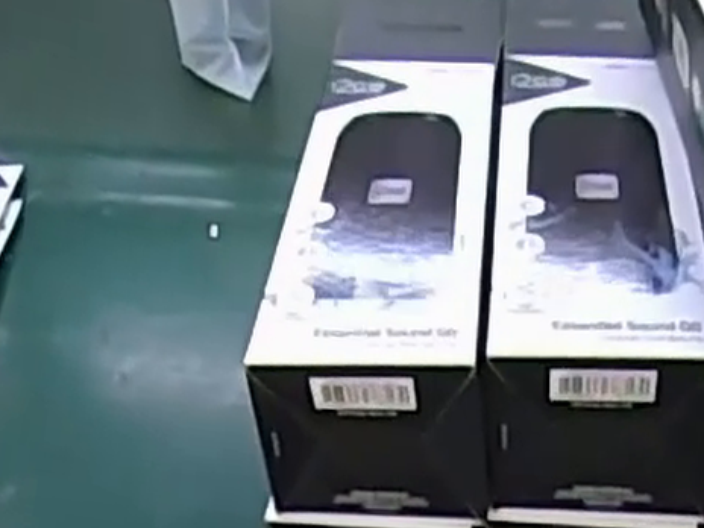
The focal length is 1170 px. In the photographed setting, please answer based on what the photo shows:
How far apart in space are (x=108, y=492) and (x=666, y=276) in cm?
28.0

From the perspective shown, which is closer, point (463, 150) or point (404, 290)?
point (404, 290)

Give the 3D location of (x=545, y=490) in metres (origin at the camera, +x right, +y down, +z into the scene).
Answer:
(0.066, 0.078, 0.399)

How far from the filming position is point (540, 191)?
1.428 ft

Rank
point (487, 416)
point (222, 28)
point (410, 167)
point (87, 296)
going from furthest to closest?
point (222, 28) → point (87, 296) → point (410, 167) → point (487, 416)

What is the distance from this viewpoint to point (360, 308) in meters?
0.39

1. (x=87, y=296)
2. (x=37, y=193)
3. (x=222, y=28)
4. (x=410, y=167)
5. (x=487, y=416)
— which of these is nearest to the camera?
(x=487, y=416)

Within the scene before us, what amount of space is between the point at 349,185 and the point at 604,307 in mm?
115

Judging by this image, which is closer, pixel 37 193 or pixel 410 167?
pixel 410 167

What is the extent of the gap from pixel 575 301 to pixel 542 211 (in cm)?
5.3

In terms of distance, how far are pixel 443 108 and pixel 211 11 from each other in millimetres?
378

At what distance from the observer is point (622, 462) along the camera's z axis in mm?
391

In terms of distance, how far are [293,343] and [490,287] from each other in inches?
2.70

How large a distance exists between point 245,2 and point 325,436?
515mm

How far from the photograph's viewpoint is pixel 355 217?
42.7 centimetres

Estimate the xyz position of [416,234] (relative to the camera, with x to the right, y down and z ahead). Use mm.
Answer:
(23, -11, 416)

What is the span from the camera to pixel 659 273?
390 mm

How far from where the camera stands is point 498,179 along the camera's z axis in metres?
0.44

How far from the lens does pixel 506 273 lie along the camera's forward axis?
0.40 m

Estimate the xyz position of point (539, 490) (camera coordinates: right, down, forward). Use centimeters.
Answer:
(6.4, 7.8, 40.0)

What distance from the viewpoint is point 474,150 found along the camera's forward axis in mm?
459

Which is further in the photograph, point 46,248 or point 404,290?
point 46,248

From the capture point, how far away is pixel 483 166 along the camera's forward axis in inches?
17.70
